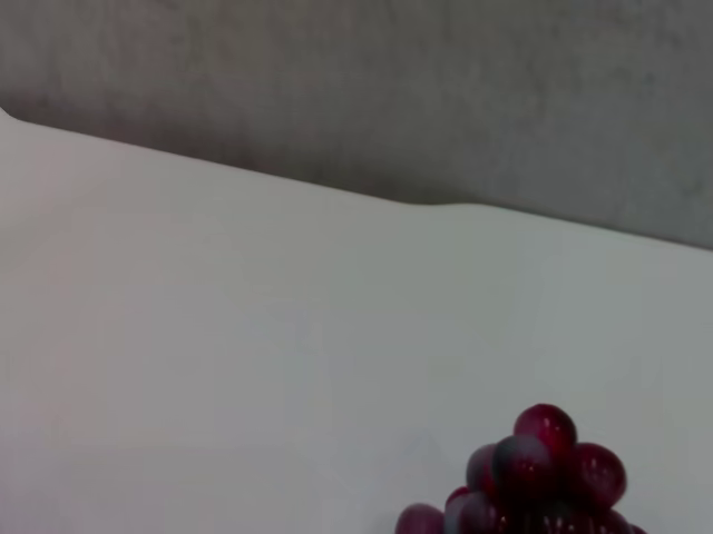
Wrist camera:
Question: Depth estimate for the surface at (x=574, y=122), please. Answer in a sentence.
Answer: From the viewpoint of this photo, the surface at (x=574, y=122) is 0.449 m away.

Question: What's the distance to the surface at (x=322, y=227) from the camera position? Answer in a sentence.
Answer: From the lens, the surface at (x=322, y=227) is about 0.445 m away.

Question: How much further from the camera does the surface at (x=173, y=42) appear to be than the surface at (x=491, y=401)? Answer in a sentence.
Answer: Depth-wise, the surface at (x=173, y=42) exceeds the surface at (x=491, y=401) by 0.174 m.

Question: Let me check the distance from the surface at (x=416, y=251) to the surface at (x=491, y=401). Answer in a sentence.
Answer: The Euclidean distance from the surface at (x=416, y=251) to the surface at (x=491, y=401) measures 0.131 m.

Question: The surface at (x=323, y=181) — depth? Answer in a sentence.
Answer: In camera coordinates, the surface at (x=323, y=181) has a depth of 0.524 m.

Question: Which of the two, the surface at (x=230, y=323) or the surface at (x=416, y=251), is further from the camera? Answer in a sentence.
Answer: Of the surface at (x=230, y=323) and the surface at (x=416, y=251), the one with the larger depth is the surface at (x=416, y=251).

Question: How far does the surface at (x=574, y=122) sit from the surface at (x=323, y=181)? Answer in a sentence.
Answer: In the real scene, the surface at (x=323, y=181) and the surface at (x=574, y=122) are separated by 0.188 m, point to point.

